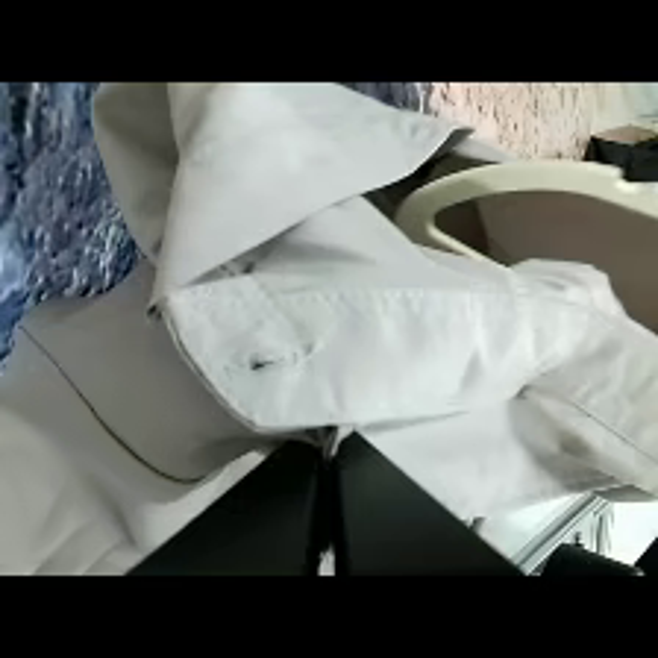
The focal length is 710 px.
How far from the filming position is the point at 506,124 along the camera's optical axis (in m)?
0.51

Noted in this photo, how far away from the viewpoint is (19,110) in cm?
24.7

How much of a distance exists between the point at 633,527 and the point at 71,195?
0.91 metres

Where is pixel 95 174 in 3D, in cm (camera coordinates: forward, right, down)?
(27.2, -8.1, -6.4)

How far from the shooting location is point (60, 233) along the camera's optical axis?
26.6cm

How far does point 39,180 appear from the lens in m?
0.26

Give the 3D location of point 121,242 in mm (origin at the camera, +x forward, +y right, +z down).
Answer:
(286, -75, -40)

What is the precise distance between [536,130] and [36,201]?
41.5 cm

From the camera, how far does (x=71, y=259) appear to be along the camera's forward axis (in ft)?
0.89

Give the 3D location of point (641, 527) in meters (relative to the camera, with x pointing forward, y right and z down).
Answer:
(0.977, 0.464, 0.259)

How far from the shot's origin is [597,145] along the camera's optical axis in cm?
63.6

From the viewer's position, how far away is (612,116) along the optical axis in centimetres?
65.5

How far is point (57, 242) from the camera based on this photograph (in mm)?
265

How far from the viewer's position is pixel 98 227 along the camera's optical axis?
277 mm

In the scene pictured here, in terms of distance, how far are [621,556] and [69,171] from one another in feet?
2.95

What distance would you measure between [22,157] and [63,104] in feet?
0.08

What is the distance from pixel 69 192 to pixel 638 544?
0.96 meters
